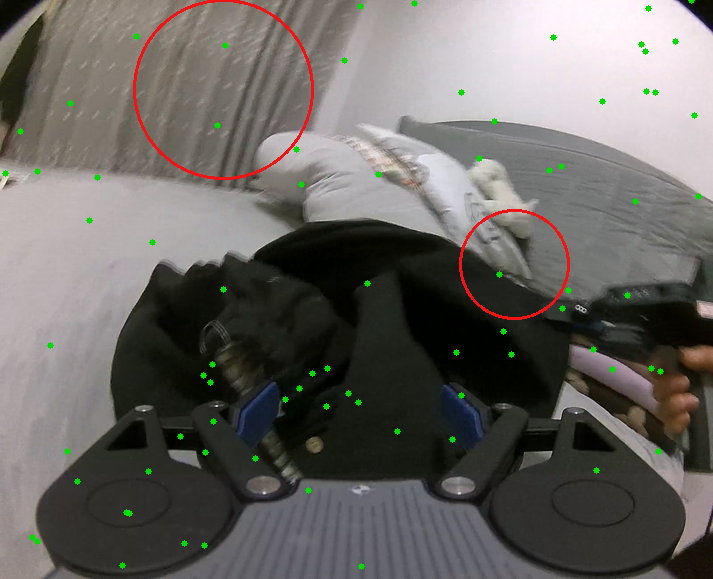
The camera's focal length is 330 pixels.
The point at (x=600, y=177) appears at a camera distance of 0.82 meters.
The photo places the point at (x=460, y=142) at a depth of 1.31 meters.
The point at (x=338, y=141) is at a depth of 0.92 meters.
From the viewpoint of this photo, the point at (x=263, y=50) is 1.72 meters away.
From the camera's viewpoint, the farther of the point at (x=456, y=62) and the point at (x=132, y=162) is the point at (x=132, y=162).
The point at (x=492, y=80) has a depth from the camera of 1.25 meters.
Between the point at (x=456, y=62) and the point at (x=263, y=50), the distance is 1.32 meters.
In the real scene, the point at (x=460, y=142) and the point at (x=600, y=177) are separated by 0.67 meters, point to point.
